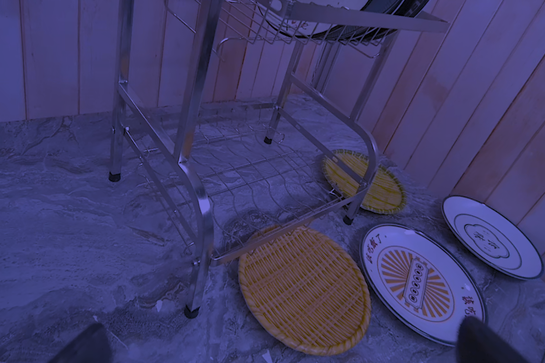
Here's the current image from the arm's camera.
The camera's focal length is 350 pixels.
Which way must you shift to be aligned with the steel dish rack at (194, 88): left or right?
Left.
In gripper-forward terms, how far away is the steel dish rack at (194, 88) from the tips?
~237 millimetres.
